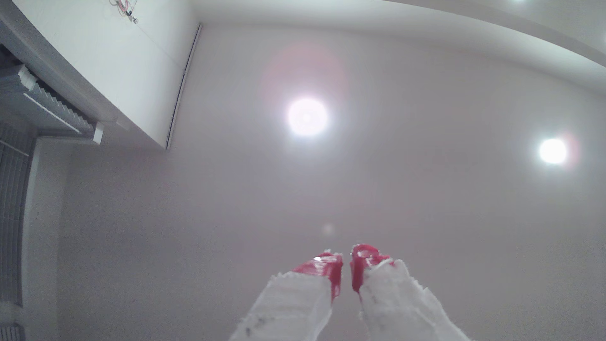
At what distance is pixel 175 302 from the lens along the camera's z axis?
486mm

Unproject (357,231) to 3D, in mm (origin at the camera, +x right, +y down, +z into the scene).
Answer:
(72, 81, 515)

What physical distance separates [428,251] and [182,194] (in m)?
0.350

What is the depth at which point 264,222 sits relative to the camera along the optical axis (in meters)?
0.515

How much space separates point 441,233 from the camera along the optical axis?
0.515 m

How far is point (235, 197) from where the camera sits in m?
0.523

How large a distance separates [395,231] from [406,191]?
58 millimetres

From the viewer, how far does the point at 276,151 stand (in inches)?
21.25

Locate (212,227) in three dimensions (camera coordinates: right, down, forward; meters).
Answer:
(-0.122, 0.076, 0.513)

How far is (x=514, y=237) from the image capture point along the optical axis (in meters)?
0.514

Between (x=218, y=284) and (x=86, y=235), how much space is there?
0.753ft

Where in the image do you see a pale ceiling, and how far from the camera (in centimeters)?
(393, 203), 52.4 centimeters

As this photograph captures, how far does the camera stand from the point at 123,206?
0.519 meters

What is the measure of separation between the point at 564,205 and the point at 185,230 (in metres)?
0.607

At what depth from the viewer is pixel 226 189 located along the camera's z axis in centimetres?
52.5
